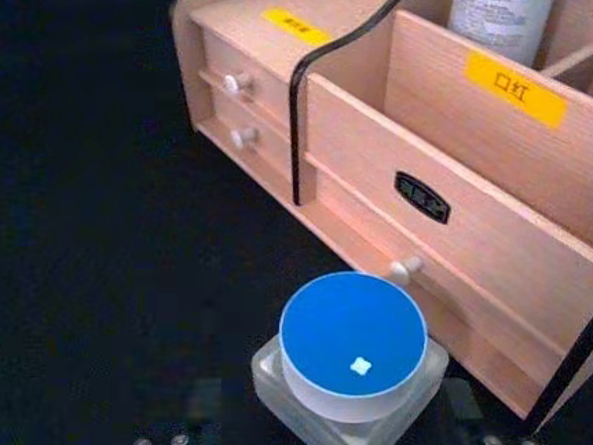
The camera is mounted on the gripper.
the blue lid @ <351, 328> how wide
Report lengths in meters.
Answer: approx. 0.052 meters
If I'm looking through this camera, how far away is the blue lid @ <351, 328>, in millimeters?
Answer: approx. 197 millimeters
